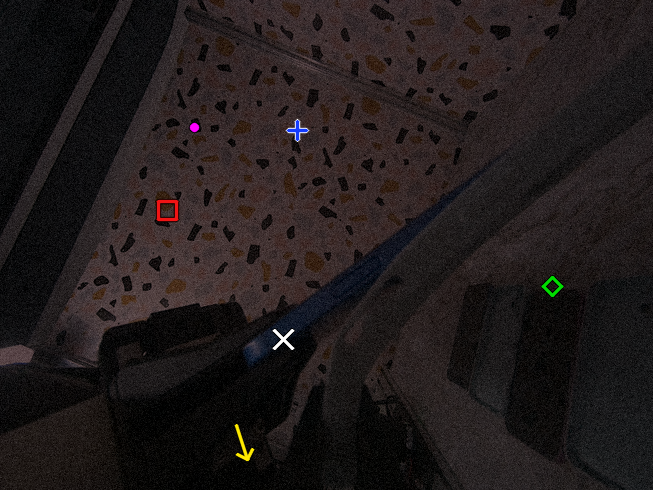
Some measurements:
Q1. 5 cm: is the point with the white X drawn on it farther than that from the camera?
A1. Yes.

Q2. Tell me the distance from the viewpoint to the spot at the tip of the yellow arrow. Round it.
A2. Approx. 15 cm.

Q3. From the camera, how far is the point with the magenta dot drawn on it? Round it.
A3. Approx. 91 cm.

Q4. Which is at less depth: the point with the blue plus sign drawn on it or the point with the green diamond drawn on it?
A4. The point with the green diamond drawn on it.

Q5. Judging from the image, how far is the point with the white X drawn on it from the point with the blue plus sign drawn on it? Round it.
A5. Approx. 89 cm.

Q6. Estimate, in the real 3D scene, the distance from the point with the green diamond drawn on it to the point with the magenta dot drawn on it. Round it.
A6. Approx. 100 cm.

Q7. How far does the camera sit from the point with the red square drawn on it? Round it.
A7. Approx. 88 cm.

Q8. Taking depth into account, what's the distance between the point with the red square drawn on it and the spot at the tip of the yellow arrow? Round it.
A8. Approx. 89 cm.

